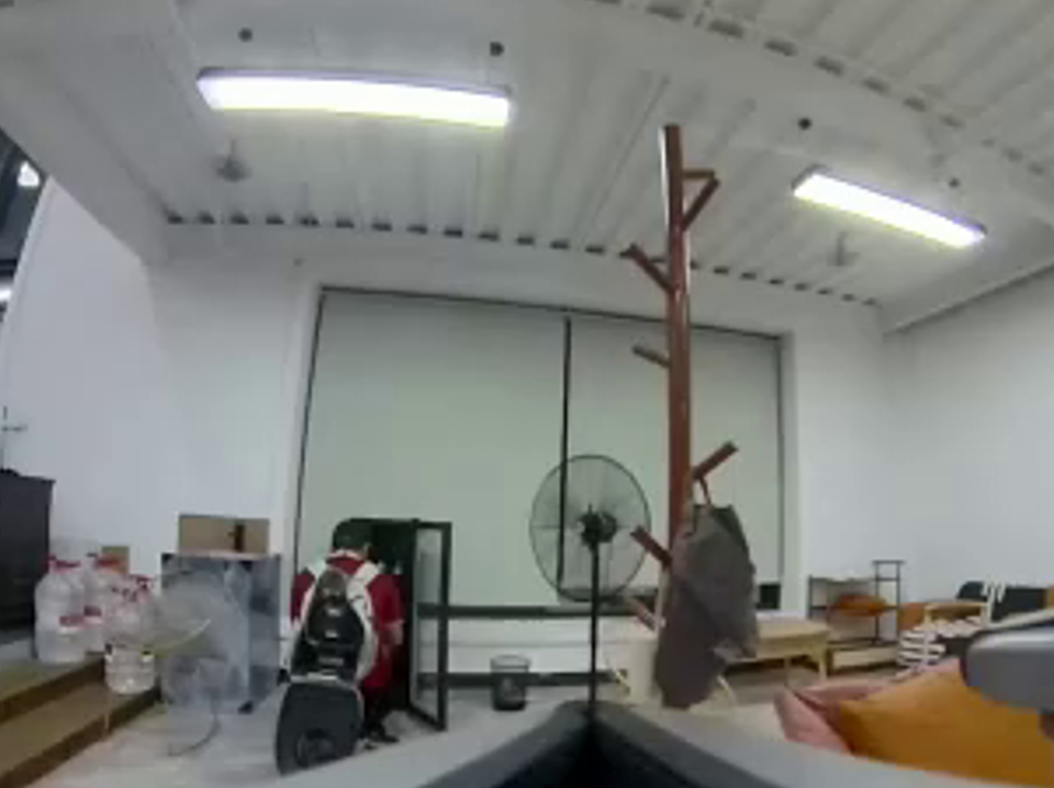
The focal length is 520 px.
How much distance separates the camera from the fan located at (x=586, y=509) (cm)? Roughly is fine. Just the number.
277
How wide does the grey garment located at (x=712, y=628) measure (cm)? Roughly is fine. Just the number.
11
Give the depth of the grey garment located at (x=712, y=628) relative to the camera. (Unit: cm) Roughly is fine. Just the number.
61
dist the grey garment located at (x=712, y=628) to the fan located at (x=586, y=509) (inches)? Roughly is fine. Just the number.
85
